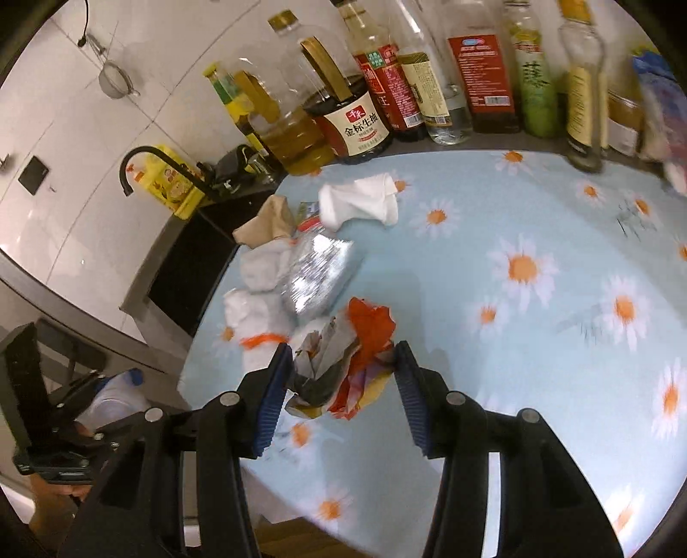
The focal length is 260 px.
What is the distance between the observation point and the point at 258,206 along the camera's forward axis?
0.54m

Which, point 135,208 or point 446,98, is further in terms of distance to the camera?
point 135,208

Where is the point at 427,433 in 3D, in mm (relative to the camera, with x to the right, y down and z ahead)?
(25, 43, 65)

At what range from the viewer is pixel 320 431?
7.87 inches

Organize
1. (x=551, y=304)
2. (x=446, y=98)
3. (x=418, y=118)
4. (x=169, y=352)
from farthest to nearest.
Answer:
(x=169, y=352) > (x=418, y=118) > (x=446, y=98) > (x=551, y=304)

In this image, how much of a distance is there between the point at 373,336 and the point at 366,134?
312 mm

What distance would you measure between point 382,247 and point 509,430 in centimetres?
22.0

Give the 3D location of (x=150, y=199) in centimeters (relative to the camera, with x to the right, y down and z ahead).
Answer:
(-57.7, -25.9, 61.8)

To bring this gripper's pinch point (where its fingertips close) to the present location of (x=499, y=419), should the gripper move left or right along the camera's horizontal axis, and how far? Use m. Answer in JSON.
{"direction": "right", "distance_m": 0.052}

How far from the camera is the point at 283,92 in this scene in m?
0.31

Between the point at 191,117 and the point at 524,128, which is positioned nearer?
the point at 524,128

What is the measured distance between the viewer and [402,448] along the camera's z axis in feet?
0.53

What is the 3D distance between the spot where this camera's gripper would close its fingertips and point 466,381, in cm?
10.2

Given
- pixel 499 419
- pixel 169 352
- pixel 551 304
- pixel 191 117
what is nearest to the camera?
pixel 499 419

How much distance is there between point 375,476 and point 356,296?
0.16 meters

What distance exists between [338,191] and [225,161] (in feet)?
1.66

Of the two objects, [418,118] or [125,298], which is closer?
[418,118]

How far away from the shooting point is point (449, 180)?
263mm

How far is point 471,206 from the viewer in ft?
0.77

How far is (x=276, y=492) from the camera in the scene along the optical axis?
184mm

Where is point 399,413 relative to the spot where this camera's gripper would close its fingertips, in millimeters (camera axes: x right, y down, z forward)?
(43, 60, 49)

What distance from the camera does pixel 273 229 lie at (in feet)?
1.10

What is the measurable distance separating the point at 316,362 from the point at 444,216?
20.7cm

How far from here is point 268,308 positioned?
0.763ft

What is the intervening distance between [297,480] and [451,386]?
155 millimetres

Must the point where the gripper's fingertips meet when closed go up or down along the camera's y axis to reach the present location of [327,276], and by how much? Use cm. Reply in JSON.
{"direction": "up", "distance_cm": 4.4}

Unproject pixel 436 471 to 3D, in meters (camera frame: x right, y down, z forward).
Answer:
(0.067, 0.131, 0.142)
